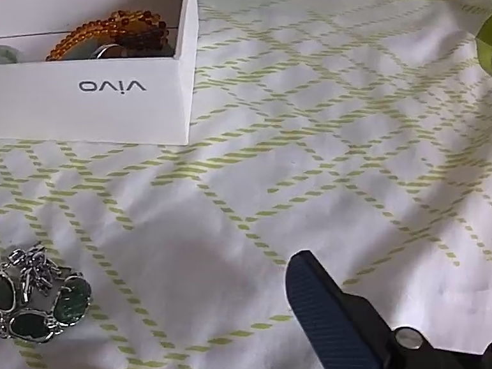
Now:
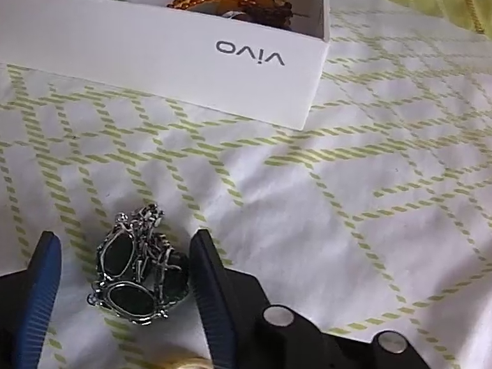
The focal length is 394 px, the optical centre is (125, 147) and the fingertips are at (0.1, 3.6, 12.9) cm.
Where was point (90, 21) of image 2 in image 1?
out of view
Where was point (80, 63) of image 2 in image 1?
out of view
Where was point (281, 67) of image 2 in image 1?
[143, 93]
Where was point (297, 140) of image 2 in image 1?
[183, 155]
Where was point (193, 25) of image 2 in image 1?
[58, 73]
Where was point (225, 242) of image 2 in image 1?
[116, 265]
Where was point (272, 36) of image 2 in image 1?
[127, 66]
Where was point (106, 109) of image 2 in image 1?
[5, 163]
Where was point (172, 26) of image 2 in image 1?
[42, 78]
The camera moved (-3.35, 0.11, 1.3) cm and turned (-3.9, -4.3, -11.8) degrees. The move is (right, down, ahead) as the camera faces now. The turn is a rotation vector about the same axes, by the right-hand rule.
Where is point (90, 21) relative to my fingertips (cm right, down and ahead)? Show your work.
In image 1: out of view, so can't triangulate
Estimated depth ≈ 15.5 cm
Right of the camera ≈ -1.4 cm
Down from the camera ≈ -5.2 cm
From the fingertips = (right, down, depth) - fingertips = (-1.4, -5.2, 15.5) - (0.1, 3.6, 12.9) = (-1.5, -8.8, 2.6) cm
Between the fingers? no
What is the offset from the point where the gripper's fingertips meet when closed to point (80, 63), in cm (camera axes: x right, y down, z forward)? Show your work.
In image 1: out of view, so can't triangulate
Estimated depth ≈ 17.7 cm
Right of the camera = (x - centre x) * depth / focal length = (80 - 125) * 17.7 / 394 = -2.0 cm
Down from the camera = (y - centre y) * depth / focal length = (63 - 147) * 17.7 / 394 = -3.8 cm
From the fingertips = (right, down, depth) - fingertips = (-2.0, -3.8, 17.7) - (0.1, 3.6, 12.9) = (-2.1, -7.4, 4.8) cm
Between the fingers? no
